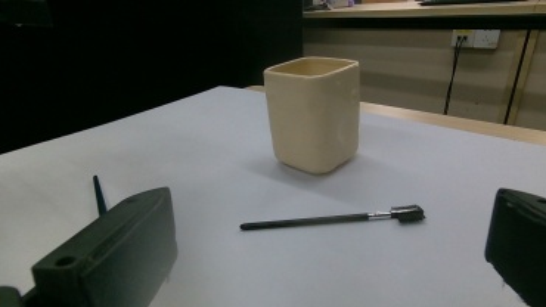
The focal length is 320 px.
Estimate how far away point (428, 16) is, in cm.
103.1
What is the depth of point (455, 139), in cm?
40.5
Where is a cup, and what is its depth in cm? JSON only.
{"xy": [313, 112], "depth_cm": 31.1}
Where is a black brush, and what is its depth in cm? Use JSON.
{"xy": [335, 217], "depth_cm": 28.3}
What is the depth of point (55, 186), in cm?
37.9
